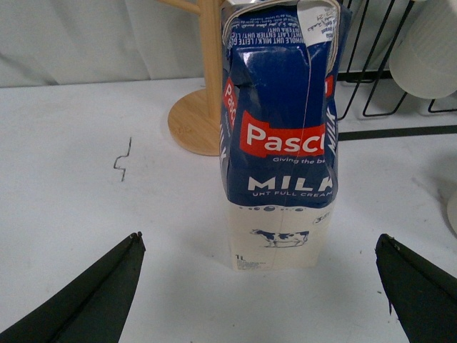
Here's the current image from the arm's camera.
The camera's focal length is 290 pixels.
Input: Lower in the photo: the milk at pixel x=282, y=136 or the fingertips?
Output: the fingertips
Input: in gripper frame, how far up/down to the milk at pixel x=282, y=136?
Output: 1.1 in up
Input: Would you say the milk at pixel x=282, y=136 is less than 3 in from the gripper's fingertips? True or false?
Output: true
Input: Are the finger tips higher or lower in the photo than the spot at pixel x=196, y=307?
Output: higher
